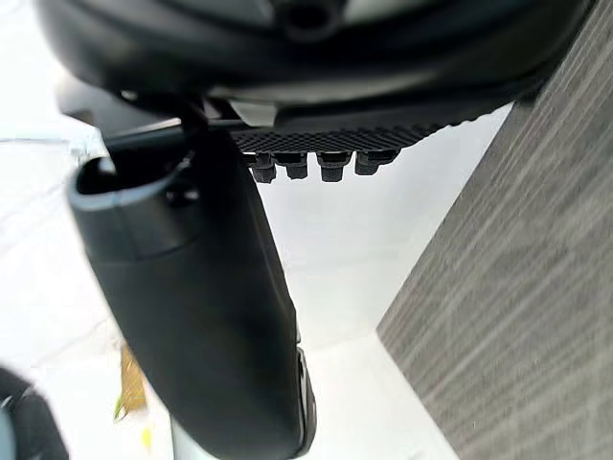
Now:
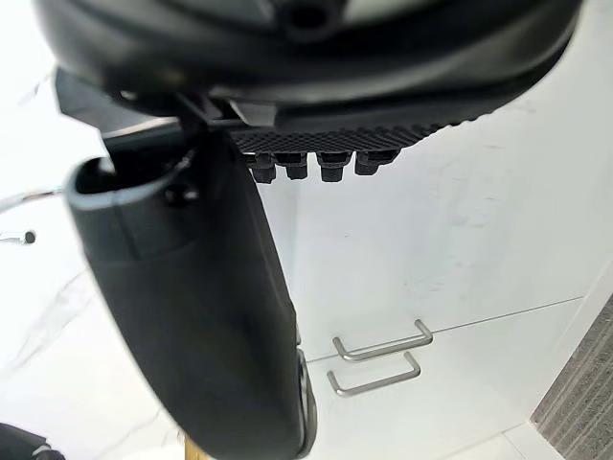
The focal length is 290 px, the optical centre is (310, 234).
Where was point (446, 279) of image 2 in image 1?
[289, 240]
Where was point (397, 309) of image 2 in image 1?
hidden
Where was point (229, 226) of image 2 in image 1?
on the gripper
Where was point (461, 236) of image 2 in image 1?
[295, 215]
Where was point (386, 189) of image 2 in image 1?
hidden
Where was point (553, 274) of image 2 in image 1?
[370, 239]
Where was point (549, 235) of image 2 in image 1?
[361, 216]
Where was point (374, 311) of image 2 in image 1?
hidden
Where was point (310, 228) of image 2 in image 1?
hidden
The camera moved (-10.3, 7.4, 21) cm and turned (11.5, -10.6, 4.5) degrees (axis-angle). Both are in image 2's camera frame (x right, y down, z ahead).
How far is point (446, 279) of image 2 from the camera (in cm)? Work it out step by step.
Match in image 1: (289, 240)
Lens distortion: small
With the camera's turn undone = (289, 240) rotated by (-11.5, 10.6, -4.5) degrees = (346, 299)
Disparity in x = 346 - 446 = -100 px
Pixels from centre = 346 - 310 = 36 px
Depth = (focal length * move right - pixels from centre * move ahead) / disparity = (290 * (-10.3) - 36 * 21) / (-100) = (-2987 - 756) / (-100) = -3743 / (-100) = 37.4 cm
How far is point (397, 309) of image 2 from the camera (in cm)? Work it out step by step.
Match in image 1: hidden, so can't triangulate
Depth ~ 36.2 cm
